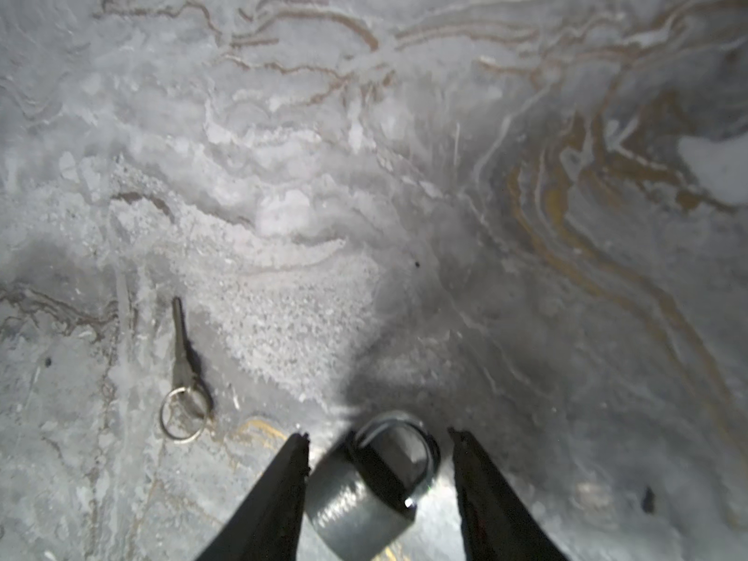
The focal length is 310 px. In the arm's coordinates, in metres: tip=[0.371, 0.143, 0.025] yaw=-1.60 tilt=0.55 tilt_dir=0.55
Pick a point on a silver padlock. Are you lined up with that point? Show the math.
Silver padlock: pixel (360, 510)
Where the gripper would land: (389, 427)
Gap right in the picture: about -0.006 m
Gap up in the picture: about -0.019 m
Picture right, in the arm's axes = (cos(yaw), sin(yaw)) = (cos(-1.60), sin(-1.60)) = (-0.029, -1.000)
Picture up, in the arm's axes = (-sin(yaw), cos(yaw)) = (1.000, -0.029)
Move = gap right * picture right + gap up * picture up = -0.006 * (-0.029, -1.000) + (-0.019) * (1.000, -0.029) = (-0.019, 0.007) m
New position = tip + move = (0.371, 0.143) + (-0.019, 0.007) = (0.352, 0.150) m
Distance to move = sqrt((-0.019)^2 + 0.007^2) = 0.02025 m
Lined up (within 0.02 m)? 0.02025 >= 0.02, so no
